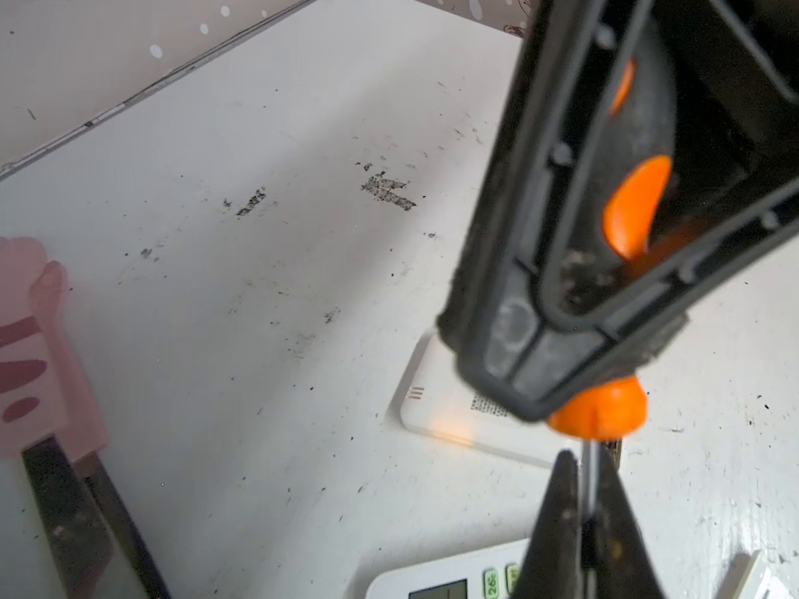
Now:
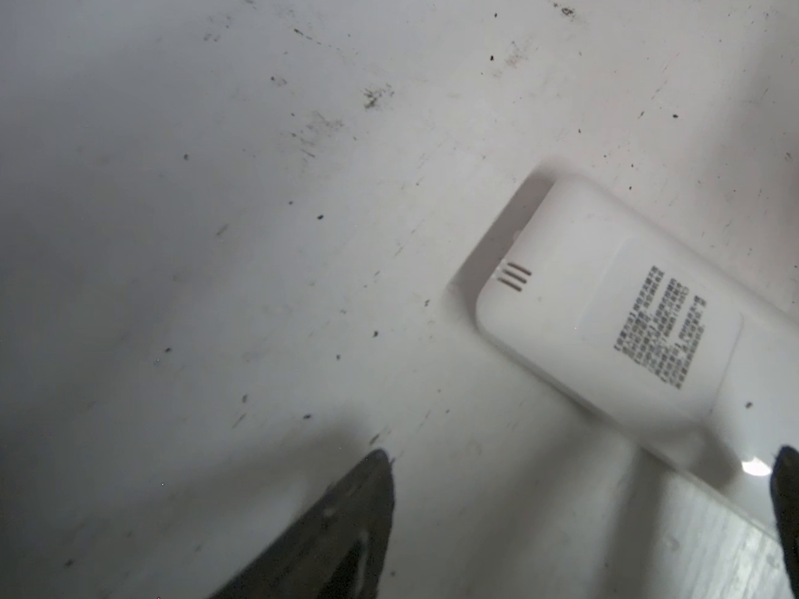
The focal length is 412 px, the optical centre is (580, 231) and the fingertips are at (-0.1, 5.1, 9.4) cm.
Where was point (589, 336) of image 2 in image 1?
[458, 409]
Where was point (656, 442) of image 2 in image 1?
[505, 449]
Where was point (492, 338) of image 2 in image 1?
[411, 425]
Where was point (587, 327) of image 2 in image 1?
[456, 405]
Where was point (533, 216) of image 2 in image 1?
[422, 358]
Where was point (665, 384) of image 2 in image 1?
[499, 417]
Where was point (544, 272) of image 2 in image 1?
[431, 386]
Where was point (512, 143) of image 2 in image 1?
[410, 318]
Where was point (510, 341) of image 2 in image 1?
[420, 424]
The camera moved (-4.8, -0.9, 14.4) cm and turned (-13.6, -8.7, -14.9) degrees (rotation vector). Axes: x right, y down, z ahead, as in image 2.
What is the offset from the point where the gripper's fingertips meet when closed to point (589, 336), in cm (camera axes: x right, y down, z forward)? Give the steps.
In image 1: (458, 409)
Lens distortion: small
Corrected for the turn = (458, 409) rotated by (13.6, 8.7, 14.9) degrees = (503, 273)
Disparity in x = 503 − 589 = -86 px
Pixels from centre = 503 − 580 = -77 px
Depth = (focal length × move right − pixels from centre × move ahead) / disparity = (412 × (-4.8) − (-77) × 14.4) / (-86) = (-1977.6 − (-1108.8)) / (-86) = -868.8 / (-86) = 10.1 cm
Right of the camera ≈ 0.2 cm
Down from the camera ≈ 2.4 cm
From the fingertips = (right, down, depth) − fingertips = (0.2, 2.4, 10.1) − (-0.1, 5.1, 9.4) = (0.3, -2.7, 0.7) cm
Between the fingers? no
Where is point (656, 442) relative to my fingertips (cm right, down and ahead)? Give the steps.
In image 1: (505, 449)
Lens distortion: small, but non-square pixels can throw off triangulation
Depth by eye ≈ 10.4 cm
Right of the camera ≈ 1.9 cm
Down from the camera ≈ 5.0 cm
From the fingertips = (right, down, depth) − fingertips = (1.9, 5.0, 10.4) − (-0.1, 5.1, 9.4) = (2.0, -0.1, 1.0) cm
Between the fingers? maybe
